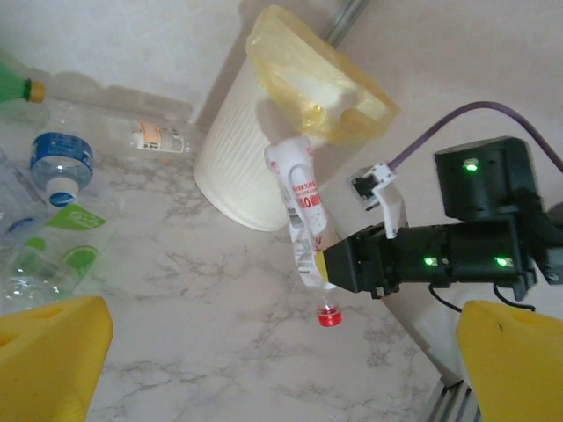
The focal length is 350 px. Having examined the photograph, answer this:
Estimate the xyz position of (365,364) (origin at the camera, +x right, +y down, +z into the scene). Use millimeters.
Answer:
(134, 244, 538)

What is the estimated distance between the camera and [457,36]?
658mm

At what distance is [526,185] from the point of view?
274 millimetres

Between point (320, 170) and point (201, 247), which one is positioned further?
point (320, 170)

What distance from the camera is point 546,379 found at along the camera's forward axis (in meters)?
0.065

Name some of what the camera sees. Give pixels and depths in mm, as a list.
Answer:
- crushed plastic bottle (300, 207): 400 mm

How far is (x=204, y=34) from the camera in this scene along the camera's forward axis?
0.621 meters

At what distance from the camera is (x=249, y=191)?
0.562m

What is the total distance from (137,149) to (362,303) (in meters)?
0.485

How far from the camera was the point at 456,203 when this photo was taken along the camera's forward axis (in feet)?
0.944

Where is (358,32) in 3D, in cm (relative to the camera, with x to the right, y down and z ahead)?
(17.8, -40.3, 78.0)

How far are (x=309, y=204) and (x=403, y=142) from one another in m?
0.428

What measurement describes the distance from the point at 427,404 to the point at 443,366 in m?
0.171

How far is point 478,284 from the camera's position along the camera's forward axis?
2.148 feet

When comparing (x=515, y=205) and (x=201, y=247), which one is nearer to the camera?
(x=515, y=205)

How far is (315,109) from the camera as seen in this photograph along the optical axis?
46.7 cm

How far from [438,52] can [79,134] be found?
659 millimetres

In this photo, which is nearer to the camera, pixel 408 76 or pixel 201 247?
pixel 201 247
